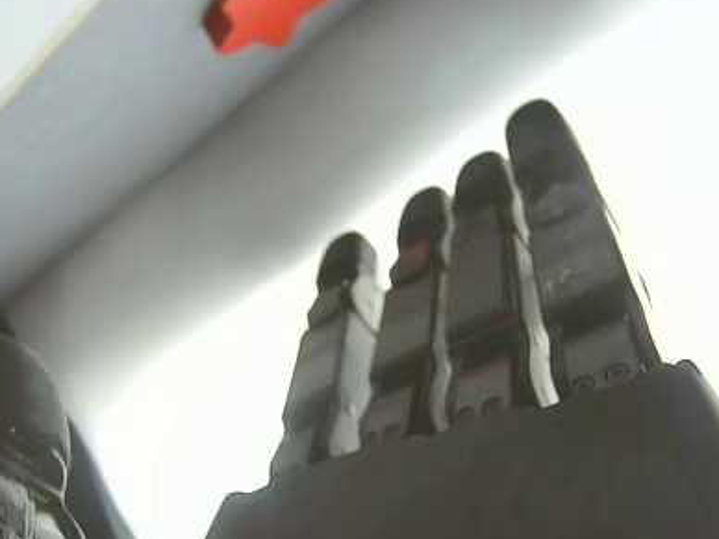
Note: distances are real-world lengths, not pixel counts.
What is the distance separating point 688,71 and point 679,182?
0.193 feet

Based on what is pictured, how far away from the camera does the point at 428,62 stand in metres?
0.380

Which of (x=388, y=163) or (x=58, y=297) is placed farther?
(x=58, y=297)

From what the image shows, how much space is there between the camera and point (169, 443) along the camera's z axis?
1.562ft

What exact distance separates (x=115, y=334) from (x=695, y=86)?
1.386 feet

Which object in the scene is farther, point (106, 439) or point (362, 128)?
point (106, 439)

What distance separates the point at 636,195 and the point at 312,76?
208 millimetres

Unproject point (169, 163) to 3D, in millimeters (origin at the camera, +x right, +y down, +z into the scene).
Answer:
(-132, -73, 435)

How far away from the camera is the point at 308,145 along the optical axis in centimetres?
40.8

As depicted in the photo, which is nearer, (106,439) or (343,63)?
(343,63)

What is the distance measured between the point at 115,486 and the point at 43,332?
14.1cm

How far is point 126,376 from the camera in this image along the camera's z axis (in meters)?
0.478

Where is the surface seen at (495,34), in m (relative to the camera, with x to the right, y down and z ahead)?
(0.078, -0.134, 0.369)

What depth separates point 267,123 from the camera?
1.356ft

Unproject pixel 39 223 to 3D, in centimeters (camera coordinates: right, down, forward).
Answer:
(-20.8, -3.0, 40.1)

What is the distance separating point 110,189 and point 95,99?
113mm

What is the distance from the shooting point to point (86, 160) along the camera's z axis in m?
0.361

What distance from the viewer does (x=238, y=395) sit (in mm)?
453

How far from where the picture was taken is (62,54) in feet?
0.882

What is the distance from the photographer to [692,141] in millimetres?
350

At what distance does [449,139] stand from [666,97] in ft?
0.394
